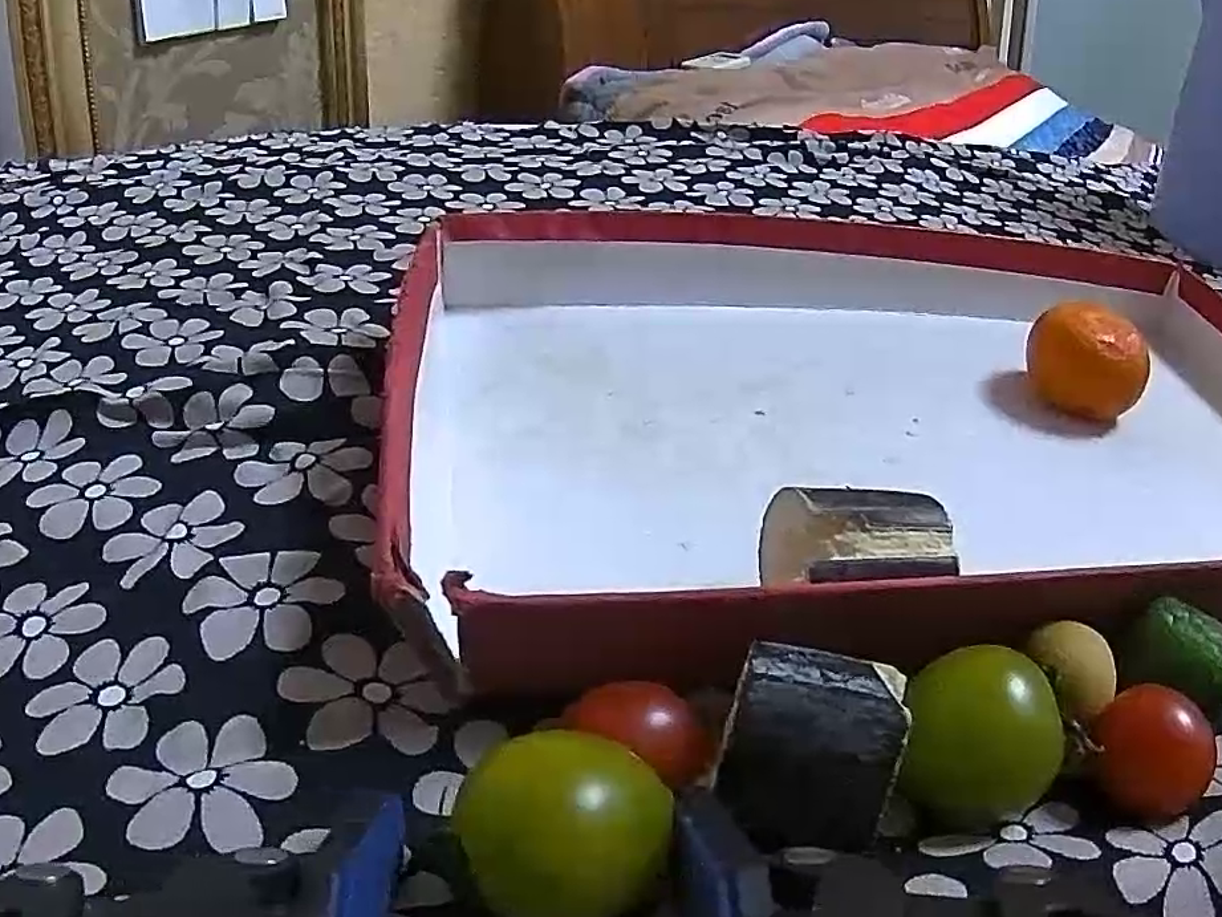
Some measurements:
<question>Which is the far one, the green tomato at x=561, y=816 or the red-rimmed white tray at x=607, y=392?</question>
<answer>The red-rimmed white tray.</answer>
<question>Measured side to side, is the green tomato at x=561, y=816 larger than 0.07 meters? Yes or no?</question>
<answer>No.</answer>
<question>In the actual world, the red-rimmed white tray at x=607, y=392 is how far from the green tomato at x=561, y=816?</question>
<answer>19 centimeters.</answer>
